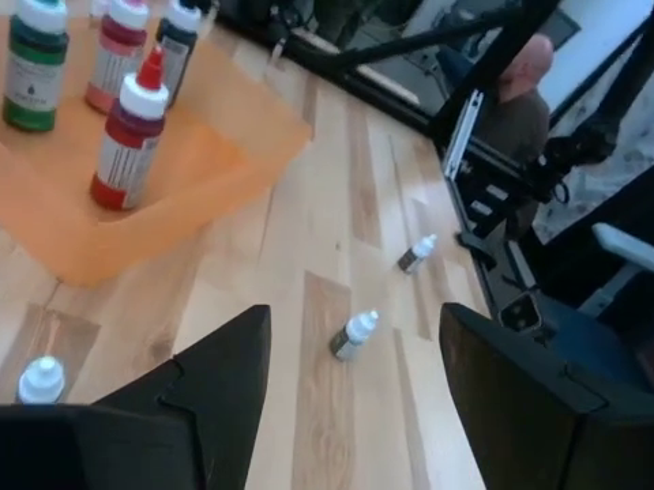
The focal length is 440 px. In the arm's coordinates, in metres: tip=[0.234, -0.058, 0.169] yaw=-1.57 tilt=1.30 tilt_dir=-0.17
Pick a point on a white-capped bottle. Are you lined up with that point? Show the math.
White-capped bottle: pixel (420, 251)
Spot straight below the gripper: below the picture
Error right in the picture ≈ 0.181 m
Error up in the picture ≈ 0.283 m
Picture right, in the arm's axes = (cos(yaw), sin(yaw)) = (cos(-1.57), sin(-1.57)) = (0.001, -1.000)
Picture up, in the arm's axes = (-sin(yaw), cos(yaw)) = (1.000, 0.001)
Move = error right × picture right + error up × picture up = 0.181 × (0.001, -1.000) + 0.283 × (1.000, 0.001) = (0.283, -0.181) m
Goal = tip + move = (0.234, -0.058) + (0.283, -0.181) = (0.517, -0.239) m
Length of the move = √(0.283² + (-0.181)²) = 0.336 m
Lined up (within 0.02 m)? 0.336 ≥ 0.02, so no
